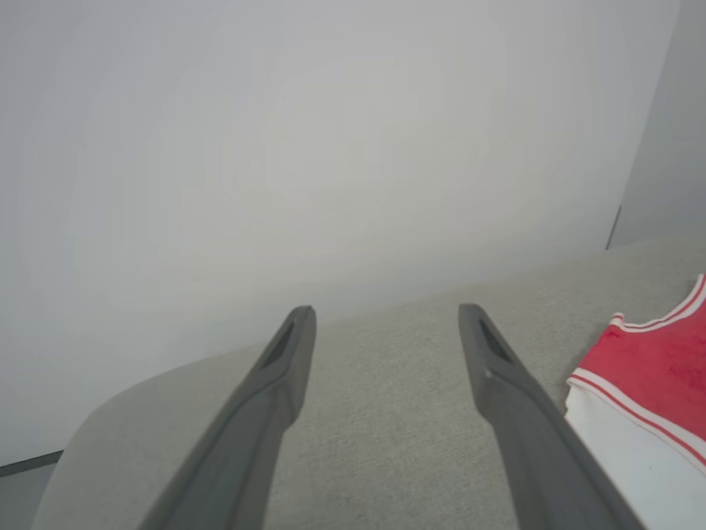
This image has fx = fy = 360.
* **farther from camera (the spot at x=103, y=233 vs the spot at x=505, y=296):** the spot at x=103, y=233
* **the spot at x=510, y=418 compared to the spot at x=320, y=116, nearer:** the spot at x=510, y=418
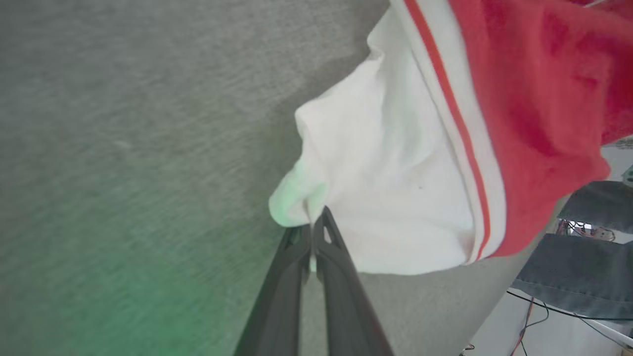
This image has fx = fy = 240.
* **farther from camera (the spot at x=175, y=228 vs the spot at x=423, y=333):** the spot at x=423, y=333
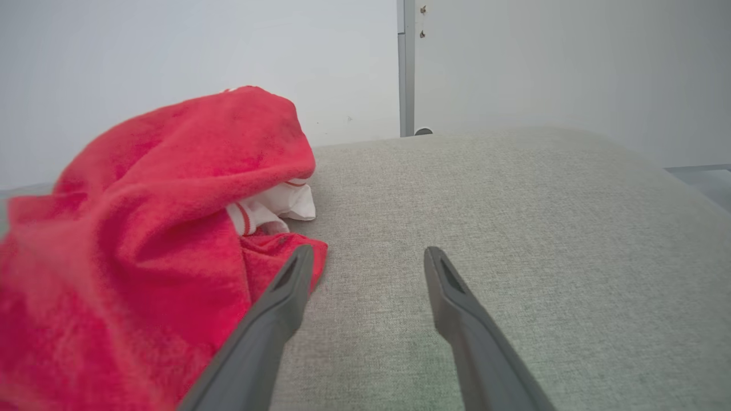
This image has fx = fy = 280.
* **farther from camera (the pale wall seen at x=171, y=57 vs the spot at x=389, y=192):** the pale wall seen at x=171, y=57
